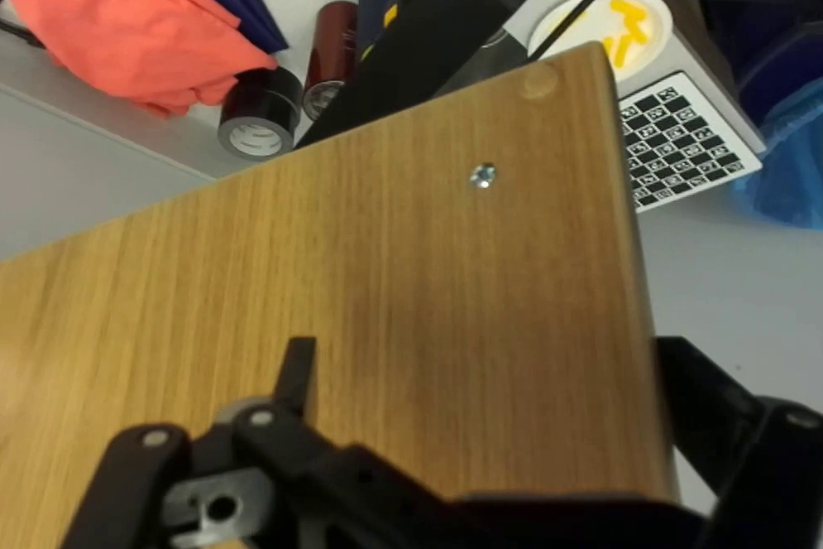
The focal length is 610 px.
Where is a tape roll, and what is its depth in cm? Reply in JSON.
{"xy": [261, 104], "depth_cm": 89.3}
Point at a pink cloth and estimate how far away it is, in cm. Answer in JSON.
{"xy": [140, 34], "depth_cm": 78.7}
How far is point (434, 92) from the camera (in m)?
0.262
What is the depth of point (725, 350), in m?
1.318
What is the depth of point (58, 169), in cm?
86.5
